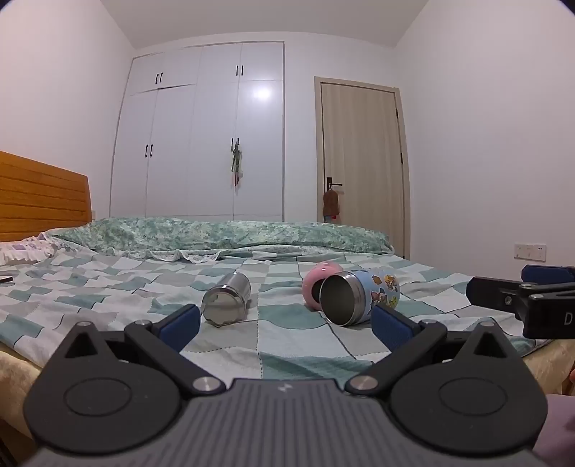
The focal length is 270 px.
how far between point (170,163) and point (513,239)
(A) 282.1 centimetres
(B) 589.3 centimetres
(A)
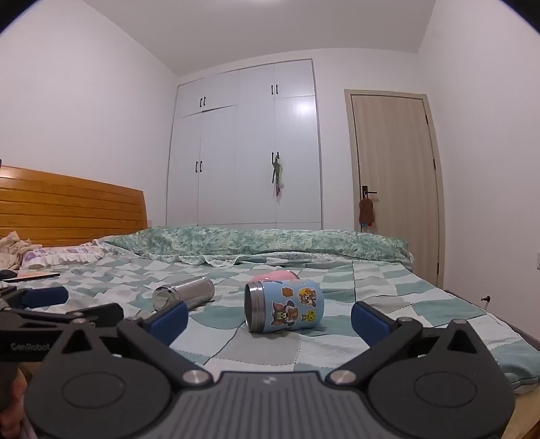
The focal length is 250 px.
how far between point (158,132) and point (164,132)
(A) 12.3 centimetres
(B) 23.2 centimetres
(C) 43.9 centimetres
(A)
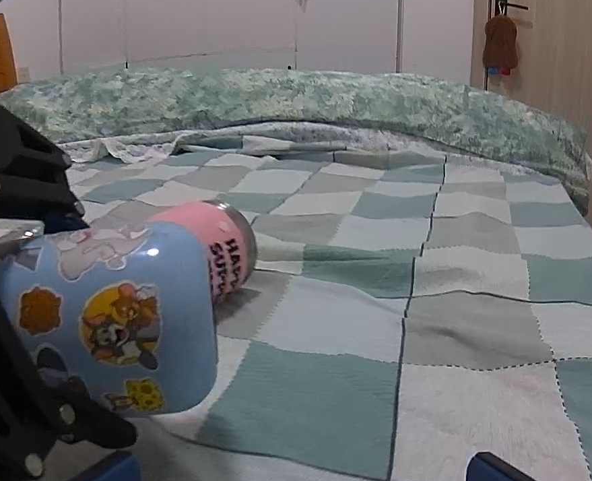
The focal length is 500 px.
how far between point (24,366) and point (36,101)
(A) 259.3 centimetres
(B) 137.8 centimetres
(B)
